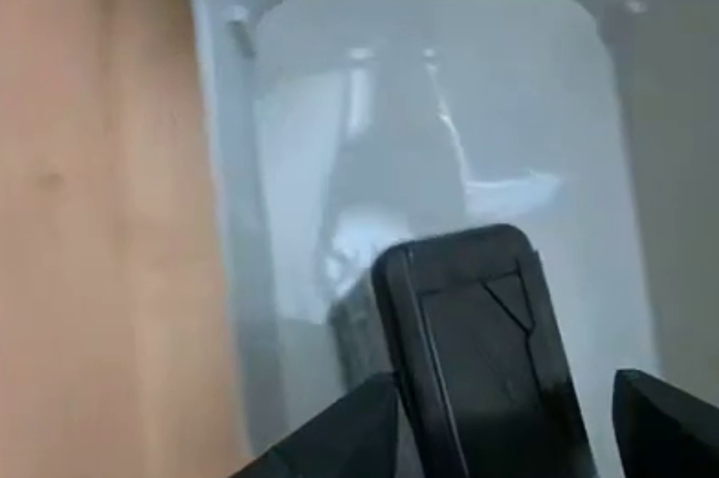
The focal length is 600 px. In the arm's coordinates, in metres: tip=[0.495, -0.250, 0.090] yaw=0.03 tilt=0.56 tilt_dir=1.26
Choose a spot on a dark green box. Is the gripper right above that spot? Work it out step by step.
Dark green box: at (481, 387)
Spot straight below the gripper: (502, 404)
Offset right in the image ≈ -0.005 m
Offset up in the image ≈ 0.003 m
Image right, in the arm's axes = (cos(yaw), sin(yaw)) = (cos(0.03), sin(0.03)) = (1.000, 0.030)
Image up, in the arm's axes = (-sin(yaw), cos(yaw)) = (-0.030, 1.000)
Move = offset right × image right + offset up × image up = -0.005 × (1.000, 0.030) + 0.003 × (-0.030, 1.000) = (-0.005, 0.003) m
Target = tip + move = (0.495, -0.250) + (-0.005, 0.003) = (0.490, -0.247) m
Length of the move = √((-0.005)² + 0.003²) = 0.006 m
Lined up (within 0.02 m)? 0.006 < 0.02, so yes
